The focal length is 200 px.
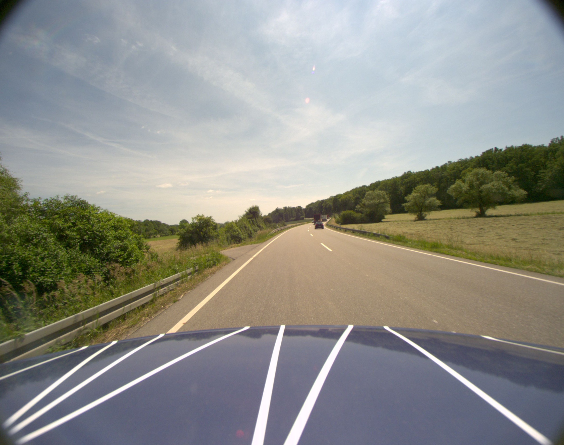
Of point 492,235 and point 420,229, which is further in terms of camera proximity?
point 420,229

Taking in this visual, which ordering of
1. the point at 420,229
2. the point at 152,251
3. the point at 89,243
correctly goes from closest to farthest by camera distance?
the point at 89,243, the point at 152,251, the point at 420,229

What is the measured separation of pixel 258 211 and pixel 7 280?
32724mm

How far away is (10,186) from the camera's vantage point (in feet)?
61.7

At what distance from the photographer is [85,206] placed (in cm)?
736

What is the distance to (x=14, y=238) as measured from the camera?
518 centimetres

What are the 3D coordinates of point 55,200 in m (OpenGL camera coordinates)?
(-7.95, 0.77, -7.10)

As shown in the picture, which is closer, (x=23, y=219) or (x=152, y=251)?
(x=23, y=219)

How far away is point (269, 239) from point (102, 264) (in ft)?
43.9

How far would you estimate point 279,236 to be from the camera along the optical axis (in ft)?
76.8

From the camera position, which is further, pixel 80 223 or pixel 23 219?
pixel 80 223

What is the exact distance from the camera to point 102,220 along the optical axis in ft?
25.3

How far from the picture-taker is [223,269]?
288 inches

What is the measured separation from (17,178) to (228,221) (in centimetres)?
2017

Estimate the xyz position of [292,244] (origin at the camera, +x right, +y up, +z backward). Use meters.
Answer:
(0.82, -1.66, -15.06)

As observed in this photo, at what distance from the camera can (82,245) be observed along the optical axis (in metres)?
6.74

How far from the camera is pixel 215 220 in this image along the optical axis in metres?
20.4

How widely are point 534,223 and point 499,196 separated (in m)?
29.9

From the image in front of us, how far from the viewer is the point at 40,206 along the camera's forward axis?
21.6 ft

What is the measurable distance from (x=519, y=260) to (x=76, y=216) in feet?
55.9

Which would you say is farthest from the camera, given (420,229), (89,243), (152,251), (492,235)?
(420,229)

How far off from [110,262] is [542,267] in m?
15.5

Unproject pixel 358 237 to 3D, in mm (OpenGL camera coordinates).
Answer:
(7426, -1434, -19371)
